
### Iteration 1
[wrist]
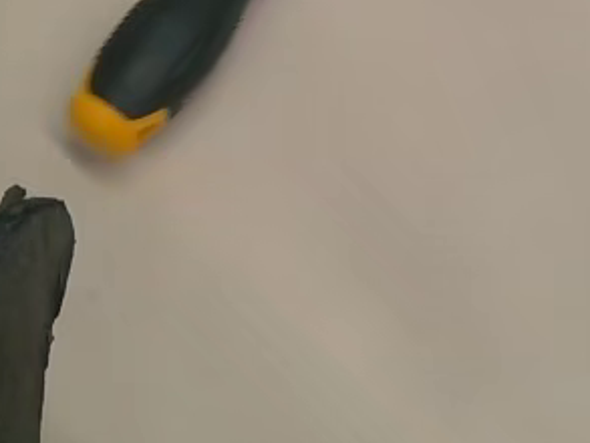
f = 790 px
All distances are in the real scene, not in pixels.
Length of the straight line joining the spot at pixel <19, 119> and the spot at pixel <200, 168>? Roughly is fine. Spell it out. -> Five centimetres.

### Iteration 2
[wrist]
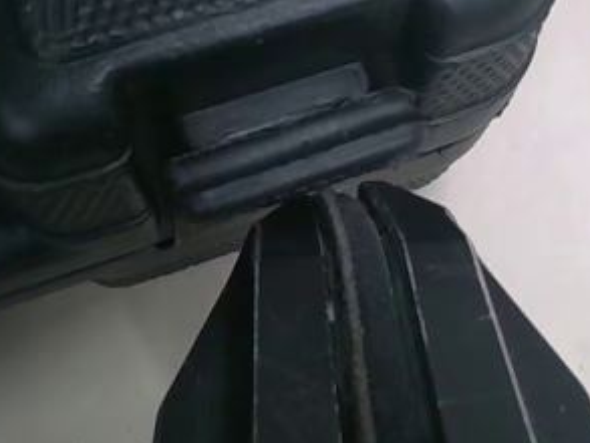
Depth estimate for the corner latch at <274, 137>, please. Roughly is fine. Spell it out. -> Nine centimetres.
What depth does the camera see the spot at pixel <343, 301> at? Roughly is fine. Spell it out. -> Seven centimetres.
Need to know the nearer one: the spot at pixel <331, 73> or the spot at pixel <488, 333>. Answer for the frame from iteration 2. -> The spot at pixel <488, 333>.

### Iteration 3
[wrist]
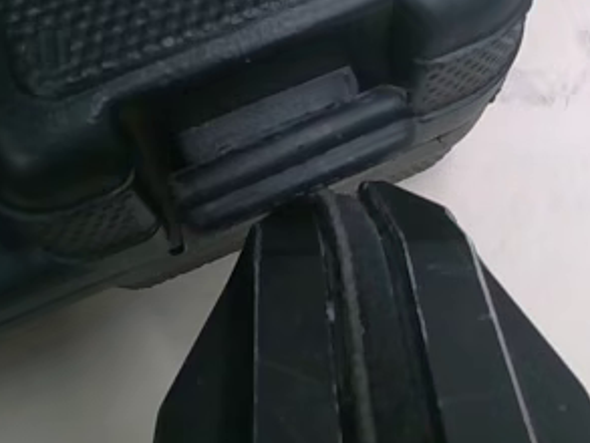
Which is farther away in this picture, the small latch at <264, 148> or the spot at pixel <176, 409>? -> The small latch at <264, 148>.
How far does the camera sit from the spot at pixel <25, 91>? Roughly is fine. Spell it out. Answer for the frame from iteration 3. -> Eight centimetres.
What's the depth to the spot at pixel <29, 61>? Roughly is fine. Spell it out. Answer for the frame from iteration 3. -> Eight centimetres.
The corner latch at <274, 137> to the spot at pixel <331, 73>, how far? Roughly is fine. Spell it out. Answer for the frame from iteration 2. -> One centimetre.
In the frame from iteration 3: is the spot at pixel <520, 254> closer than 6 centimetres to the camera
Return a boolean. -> False
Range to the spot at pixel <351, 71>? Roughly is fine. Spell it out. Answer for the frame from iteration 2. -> Nine centimetres.
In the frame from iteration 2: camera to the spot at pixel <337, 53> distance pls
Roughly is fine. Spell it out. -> Nine centimetres.
